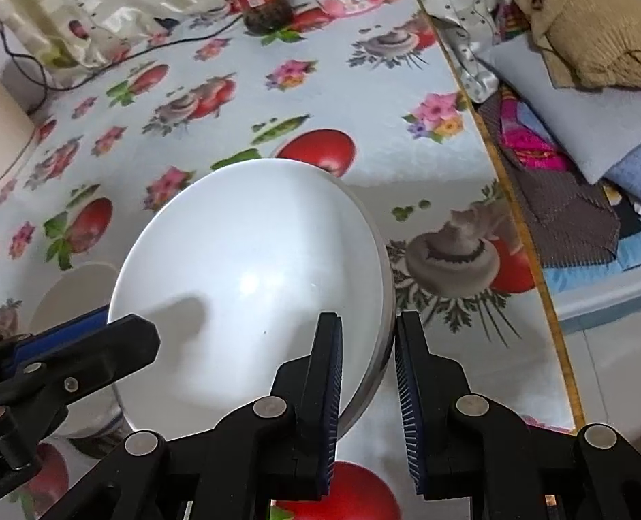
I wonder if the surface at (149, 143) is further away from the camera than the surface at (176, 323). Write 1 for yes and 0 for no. 1
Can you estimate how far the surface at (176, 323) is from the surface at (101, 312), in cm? 3cm
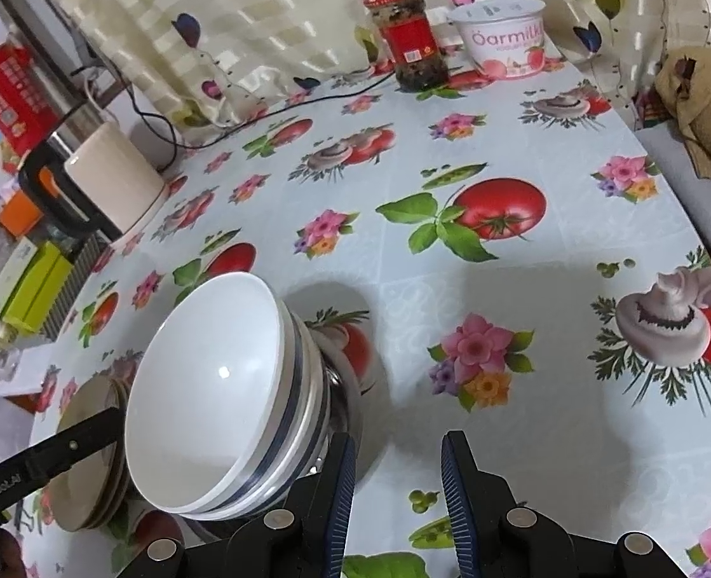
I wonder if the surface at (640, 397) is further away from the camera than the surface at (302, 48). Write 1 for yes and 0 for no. 0
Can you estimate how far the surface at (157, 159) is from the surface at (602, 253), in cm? 79cm
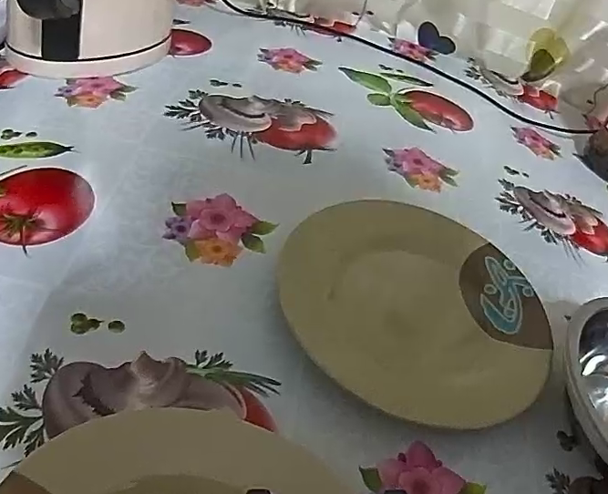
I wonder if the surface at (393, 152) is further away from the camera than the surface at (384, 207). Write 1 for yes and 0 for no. 1
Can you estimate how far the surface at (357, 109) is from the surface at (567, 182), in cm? 20cm
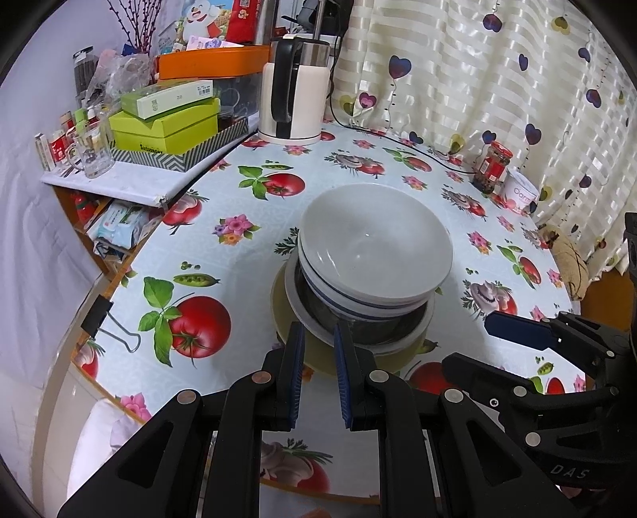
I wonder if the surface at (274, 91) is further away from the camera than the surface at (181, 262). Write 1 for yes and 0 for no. 1
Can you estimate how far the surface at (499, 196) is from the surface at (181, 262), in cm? 73cm
